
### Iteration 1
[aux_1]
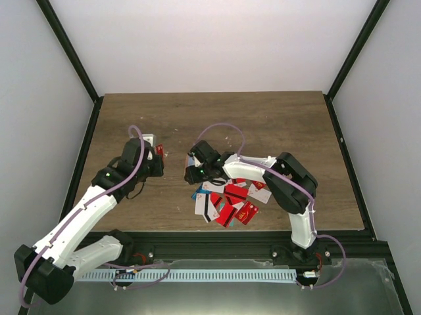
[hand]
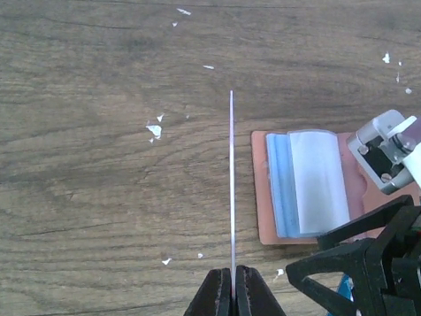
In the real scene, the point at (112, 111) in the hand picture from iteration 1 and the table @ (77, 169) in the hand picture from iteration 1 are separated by 6.0cm, point to point.

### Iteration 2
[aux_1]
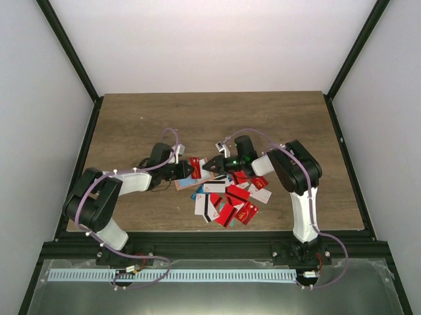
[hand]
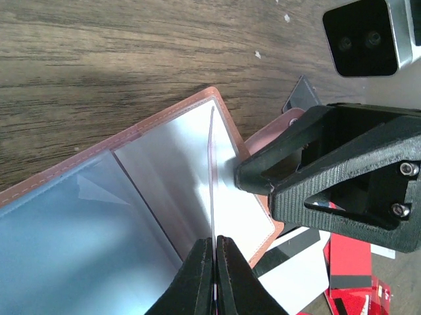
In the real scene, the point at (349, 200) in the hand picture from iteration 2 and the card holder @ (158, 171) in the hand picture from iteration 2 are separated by 12.3cm, point to point.
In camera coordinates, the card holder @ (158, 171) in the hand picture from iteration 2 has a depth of 12.4cm.
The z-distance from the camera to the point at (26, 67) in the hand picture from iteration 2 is 9.9cm.
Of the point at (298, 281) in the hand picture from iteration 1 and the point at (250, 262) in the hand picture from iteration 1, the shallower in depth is the point at (298, 281) in the hand picture from iteration 1.
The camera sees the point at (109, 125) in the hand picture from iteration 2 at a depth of 11.6cm.
